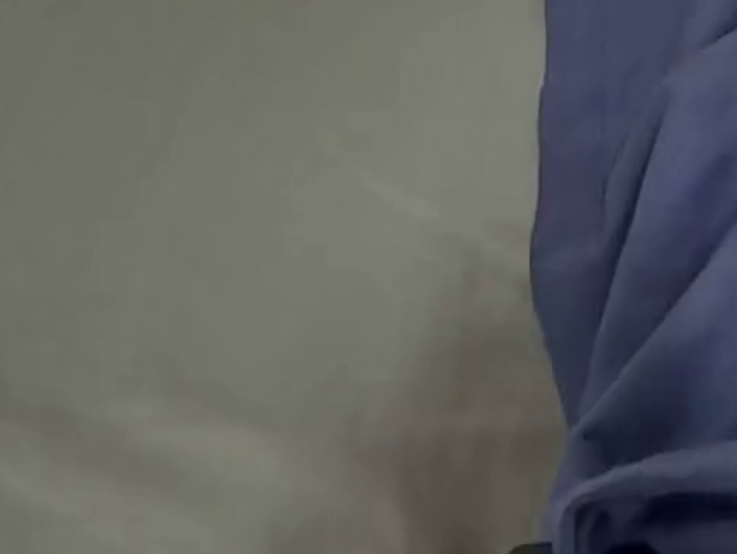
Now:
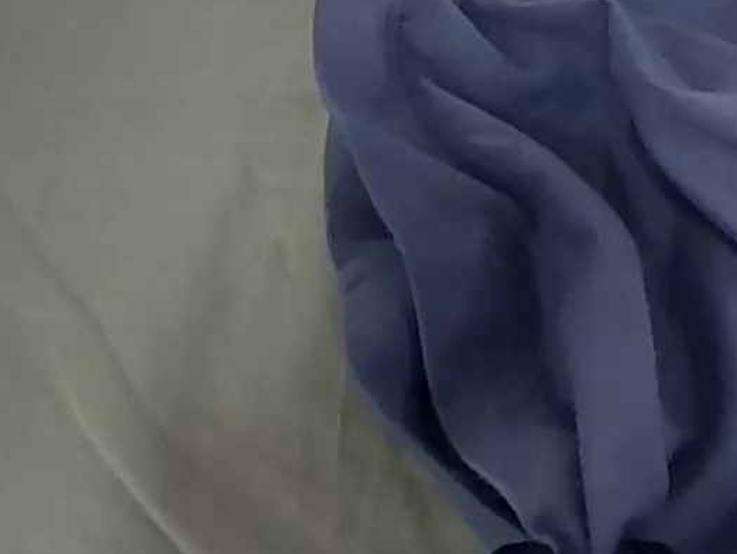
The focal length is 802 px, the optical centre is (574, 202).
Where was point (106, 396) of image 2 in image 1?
[339, 128]
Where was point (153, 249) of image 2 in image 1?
[364, 59]
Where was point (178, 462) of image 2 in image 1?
[388, 152]
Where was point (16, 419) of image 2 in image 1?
[276, 145]
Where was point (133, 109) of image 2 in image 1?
out of view
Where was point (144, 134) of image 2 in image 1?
[350, 9]
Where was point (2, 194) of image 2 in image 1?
[254, 43]
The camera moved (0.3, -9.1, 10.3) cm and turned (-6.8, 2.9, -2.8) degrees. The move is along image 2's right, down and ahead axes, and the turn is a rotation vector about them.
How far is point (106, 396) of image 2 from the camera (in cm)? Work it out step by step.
Match in image 1: (339, 128)
Lens distortion: too large to triangulate
Estimated depth ≈ 13.0 cm
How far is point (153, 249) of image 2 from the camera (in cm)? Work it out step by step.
Match in image 1: (364, 59)
Lens distortion: too large to triangulate
Estimated depth ≈ 14.5 cm
